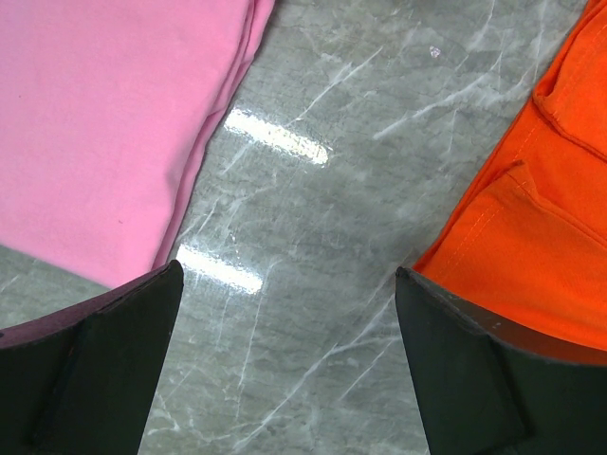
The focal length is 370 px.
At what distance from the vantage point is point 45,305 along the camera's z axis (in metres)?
0.262

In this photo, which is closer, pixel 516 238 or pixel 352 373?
pixel 516 238

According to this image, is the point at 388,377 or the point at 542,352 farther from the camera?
the point at 388,377

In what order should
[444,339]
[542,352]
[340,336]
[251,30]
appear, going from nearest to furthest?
1. [542,352]
2. [444,339]
3. [251,30]
4. [340,336]

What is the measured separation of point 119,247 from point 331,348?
15.6 cm

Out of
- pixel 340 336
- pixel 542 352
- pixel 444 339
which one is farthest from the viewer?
pixel 340 336

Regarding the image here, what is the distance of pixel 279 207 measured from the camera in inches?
9.86

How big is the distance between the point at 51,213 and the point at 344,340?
0.678 ft

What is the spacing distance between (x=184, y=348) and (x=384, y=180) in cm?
18.3

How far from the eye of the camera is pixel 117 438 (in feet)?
0.325

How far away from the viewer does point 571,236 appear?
227mm

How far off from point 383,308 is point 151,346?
0.569ft

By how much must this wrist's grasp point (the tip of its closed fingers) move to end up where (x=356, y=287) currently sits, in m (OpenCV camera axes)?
(0.043, 0.022, 0.107)

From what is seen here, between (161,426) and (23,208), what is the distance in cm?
17.8

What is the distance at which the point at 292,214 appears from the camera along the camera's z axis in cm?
25.1

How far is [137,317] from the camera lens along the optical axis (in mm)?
110

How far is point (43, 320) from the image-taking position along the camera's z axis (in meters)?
0.089

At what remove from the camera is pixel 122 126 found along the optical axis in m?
0.221

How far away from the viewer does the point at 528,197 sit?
217 millimetres

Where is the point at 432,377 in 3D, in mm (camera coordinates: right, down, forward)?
(38, 43, 106)

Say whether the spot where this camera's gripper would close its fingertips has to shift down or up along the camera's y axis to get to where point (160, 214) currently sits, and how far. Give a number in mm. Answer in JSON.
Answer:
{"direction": "up", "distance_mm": 27}

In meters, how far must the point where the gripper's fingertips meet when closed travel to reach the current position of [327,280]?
0.110

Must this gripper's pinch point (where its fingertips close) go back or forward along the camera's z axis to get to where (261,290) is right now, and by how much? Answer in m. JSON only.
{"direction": "forward", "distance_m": 0.108}

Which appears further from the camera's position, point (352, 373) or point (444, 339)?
point (352, 373)

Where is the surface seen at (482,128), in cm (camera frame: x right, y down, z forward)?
(11.8, -6.7, 24.1)

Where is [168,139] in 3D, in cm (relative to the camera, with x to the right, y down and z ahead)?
(-8.0, -5.4, 22.1)

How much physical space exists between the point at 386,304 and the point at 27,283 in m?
0.253
